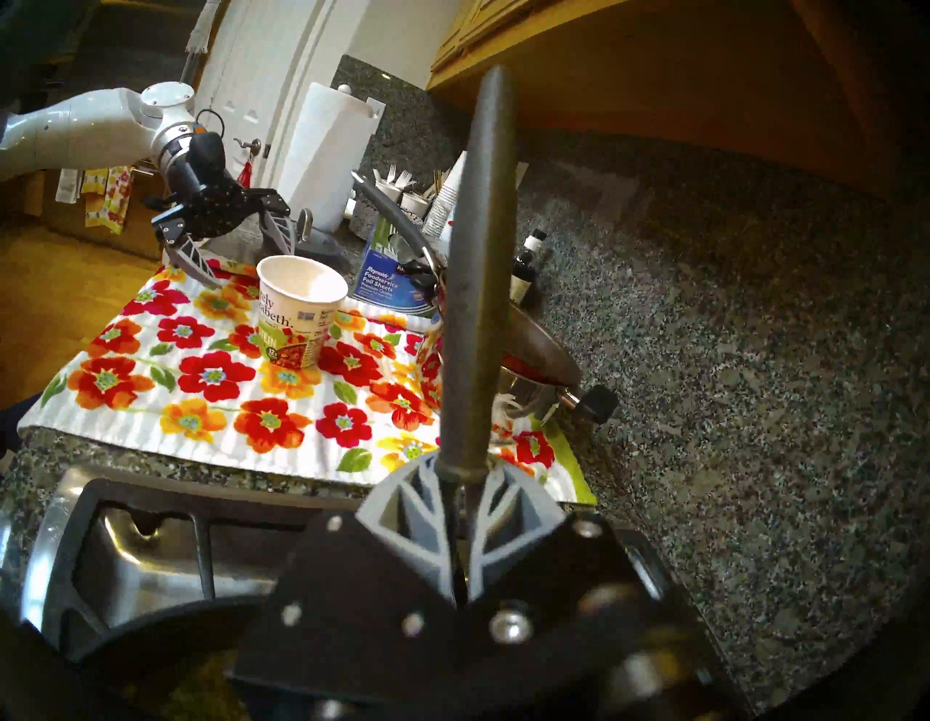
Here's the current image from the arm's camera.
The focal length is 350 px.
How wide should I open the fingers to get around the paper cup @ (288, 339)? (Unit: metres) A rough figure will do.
~0.07 m
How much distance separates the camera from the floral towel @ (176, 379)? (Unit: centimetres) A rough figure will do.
~28 cm
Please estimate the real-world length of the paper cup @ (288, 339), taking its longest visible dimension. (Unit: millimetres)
~120 mm
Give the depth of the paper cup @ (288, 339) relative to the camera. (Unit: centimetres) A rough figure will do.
~34 cm
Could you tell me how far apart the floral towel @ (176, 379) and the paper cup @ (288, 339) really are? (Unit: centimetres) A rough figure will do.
~11 cm
